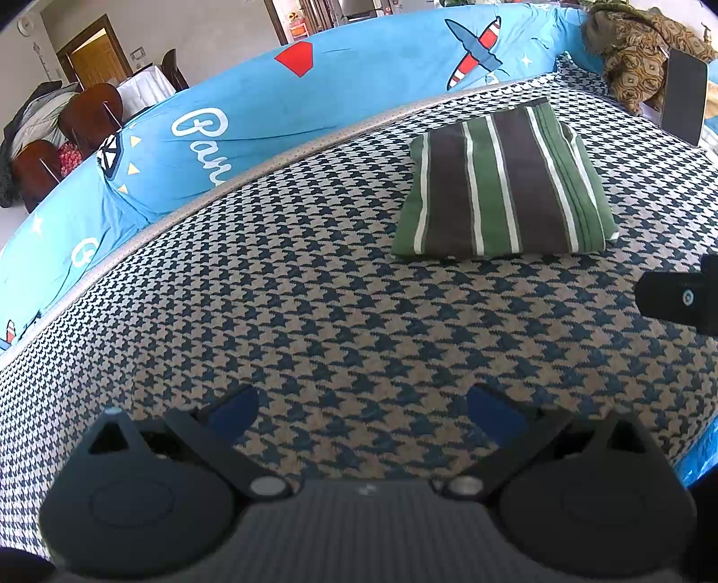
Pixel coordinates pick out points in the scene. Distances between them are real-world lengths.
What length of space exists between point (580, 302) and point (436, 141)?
0.229m

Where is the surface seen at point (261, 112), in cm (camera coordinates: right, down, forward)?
(-15.9, -30.1, 42.9)

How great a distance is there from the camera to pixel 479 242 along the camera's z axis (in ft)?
0.791

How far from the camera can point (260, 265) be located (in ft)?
1.030

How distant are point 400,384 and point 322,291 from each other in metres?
0.107

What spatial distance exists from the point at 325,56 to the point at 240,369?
0.485m

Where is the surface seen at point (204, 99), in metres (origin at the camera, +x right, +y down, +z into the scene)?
(-0.243, -0.317, 0.387)

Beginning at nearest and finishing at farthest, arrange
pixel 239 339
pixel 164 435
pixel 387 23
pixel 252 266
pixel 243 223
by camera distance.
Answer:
1. pixel 164 435
2. pixel 239 339
3. pixel 252 266
4. pixel 243 223
5. pixel 387 23

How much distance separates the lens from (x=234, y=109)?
1.350ft

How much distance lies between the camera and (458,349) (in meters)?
0.207

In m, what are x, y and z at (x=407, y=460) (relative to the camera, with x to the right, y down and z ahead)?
(0.023, 0.084, 0.173)

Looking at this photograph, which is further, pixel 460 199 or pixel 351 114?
pixel 351 114

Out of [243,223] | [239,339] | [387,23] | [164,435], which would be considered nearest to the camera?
[164,435]

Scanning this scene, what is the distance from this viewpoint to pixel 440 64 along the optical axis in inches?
18.88

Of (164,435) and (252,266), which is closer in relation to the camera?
(164,435)

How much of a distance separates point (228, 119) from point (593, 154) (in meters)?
0.503

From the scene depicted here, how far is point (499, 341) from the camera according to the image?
0.664ft

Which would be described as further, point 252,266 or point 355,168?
point 355,168

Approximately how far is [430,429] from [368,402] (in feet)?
0.139

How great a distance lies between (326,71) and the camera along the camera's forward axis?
1.419 ft

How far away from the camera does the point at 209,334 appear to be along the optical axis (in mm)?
278

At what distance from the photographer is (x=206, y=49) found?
2542 mm

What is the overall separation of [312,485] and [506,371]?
16.0 cm
